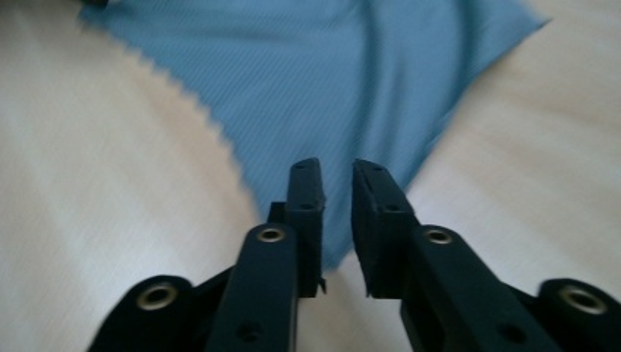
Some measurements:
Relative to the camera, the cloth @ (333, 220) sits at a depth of 12.6 cm.
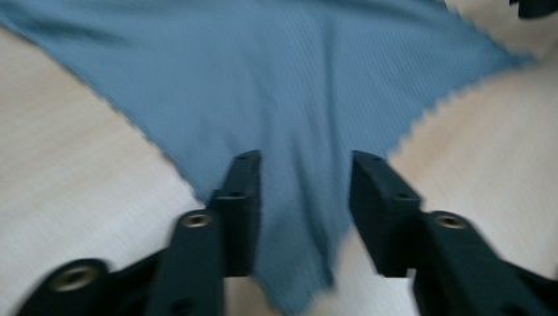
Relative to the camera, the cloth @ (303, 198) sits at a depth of 12.9 cm.
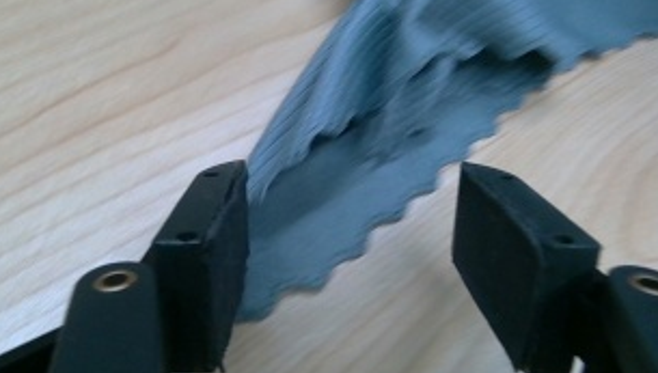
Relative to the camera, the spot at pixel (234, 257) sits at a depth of 8.3 cm.
